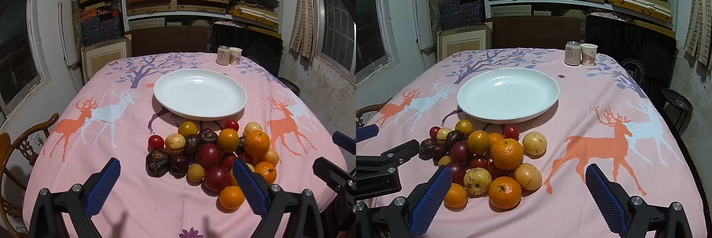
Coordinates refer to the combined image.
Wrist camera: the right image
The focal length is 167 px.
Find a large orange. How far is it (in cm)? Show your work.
Location: (506, 153)
Endpoints: (490, 155), (523, 153)
Apparent span = sqrt((523 - 490)^2 + (155 - 153)^2) = 33 px
Real span: about 4.6 cm
Depth = focal length * real span / apparent span = 167 * 4.6 / 33 = 23.3 cm
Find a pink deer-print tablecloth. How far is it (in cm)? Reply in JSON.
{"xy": [568, 214], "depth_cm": 19.1}
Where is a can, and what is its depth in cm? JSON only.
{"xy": [572, 53], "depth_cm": 59.2}
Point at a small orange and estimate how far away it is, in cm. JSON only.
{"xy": [455, 195], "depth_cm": 19.5}
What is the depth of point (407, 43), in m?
1.209
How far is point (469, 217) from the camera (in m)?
0.191
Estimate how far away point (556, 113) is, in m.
0.378
